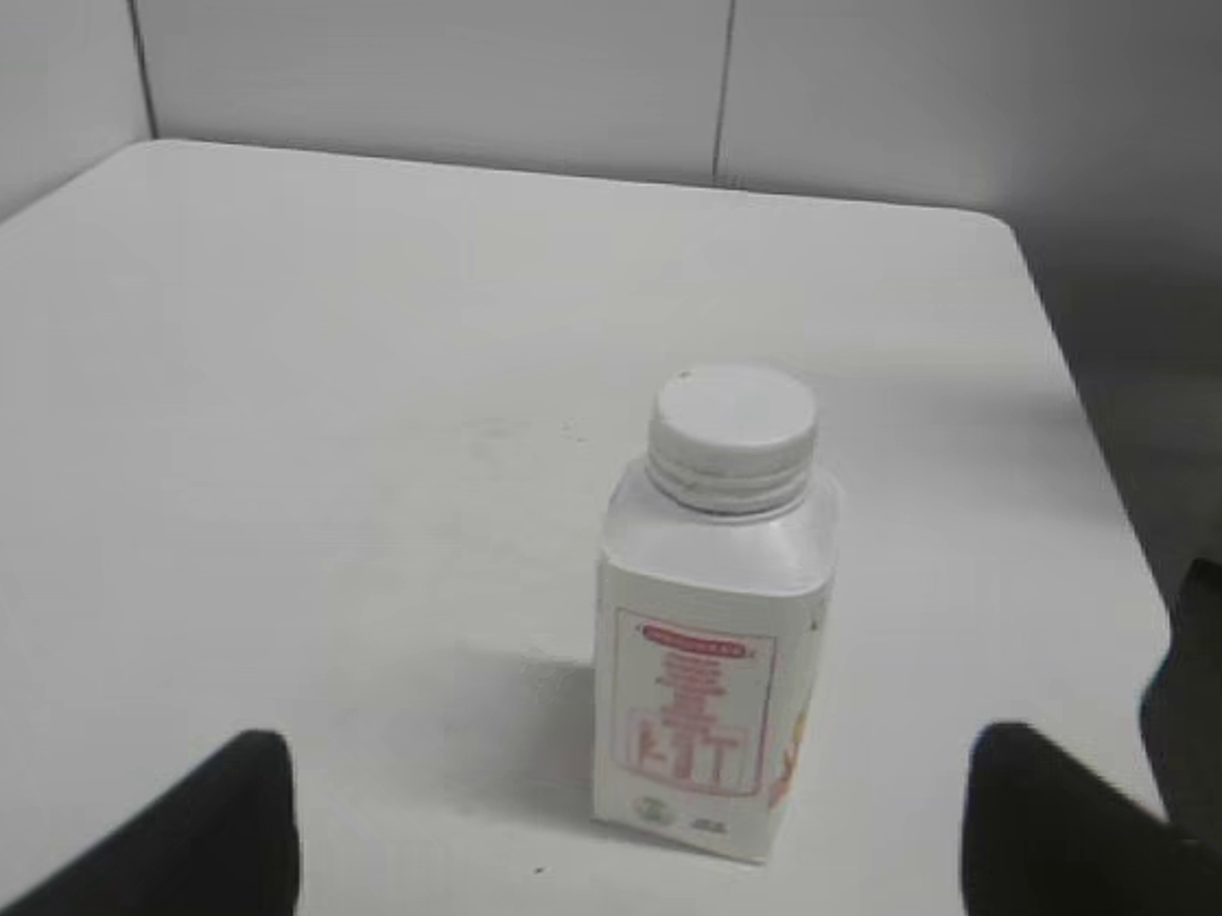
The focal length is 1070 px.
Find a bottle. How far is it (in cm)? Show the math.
Position in the image: (718, 558)
Endpoints: (600, 588), (822, 625)
Size in the image = sqrt((822 - 600)^2 + (625 - 588)^2) = 225 px
Physical size: about 5.4 cm
Depth = focal length * physical size / size in the image = 1070 * 5.4 / 225 = 25.7 cm
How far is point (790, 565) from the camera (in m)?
0.249
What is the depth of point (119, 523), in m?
0.406
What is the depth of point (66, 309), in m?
0.542
